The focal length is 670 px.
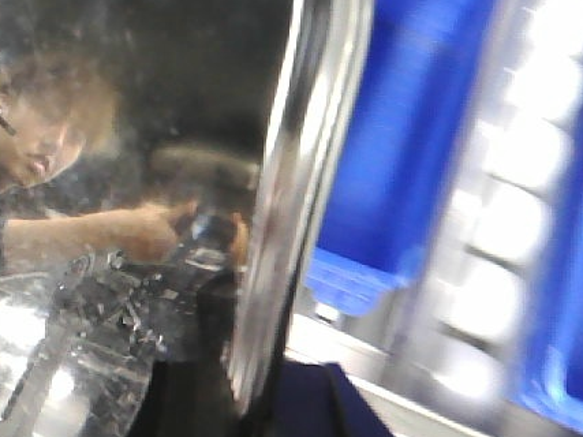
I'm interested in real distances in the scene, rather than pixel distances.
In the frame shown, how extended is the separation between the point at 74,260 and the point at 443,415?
0.602ft

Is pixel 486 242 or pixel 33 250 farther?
pixel 486 242

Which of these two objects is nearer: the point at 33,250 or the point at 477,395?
the point at 33,250

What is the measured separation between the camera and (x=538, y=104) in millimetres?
404

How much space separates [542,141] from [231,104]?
29.9cm

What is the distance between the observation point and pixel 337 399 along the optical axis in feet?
0.323

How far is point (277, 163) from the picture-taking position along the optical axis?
0.121 m

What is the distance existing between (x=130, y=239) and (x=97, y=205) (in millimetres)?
10

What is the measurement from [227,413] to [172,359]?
3.2 centimetres

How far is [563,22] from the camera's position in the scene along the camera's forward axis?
429mm

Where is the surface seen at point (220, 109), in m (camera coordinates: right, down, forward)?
(-0.014, -0.021, 0.129)

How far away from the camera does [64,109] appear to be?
0.138 meters

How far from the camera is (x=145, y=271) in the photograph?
0.142m

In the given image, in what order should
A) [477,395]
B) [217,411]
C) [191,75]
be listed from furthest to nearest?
[477,395]
[191,75]
[217,411]

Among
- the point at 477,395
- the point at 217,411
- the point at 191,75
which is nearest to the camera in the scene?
the point at 217,411

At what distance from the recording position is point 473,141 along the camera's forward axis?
0.344m

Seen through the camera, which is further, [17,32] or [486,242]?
[486,242]

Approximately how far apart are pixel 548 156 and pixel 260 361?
31.3 centimetres

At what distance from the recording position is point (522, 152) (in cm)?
37.7

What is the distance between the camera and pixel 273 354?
10.8 centimetres

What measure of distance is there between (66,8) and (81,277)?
57 millimetres

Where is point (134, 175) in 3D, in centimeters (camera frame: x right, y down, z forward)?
(-3.2, -0.9, 13.7)

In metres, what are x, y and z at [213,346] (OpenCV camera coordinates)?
(-0.015, 0.024, 0.127)
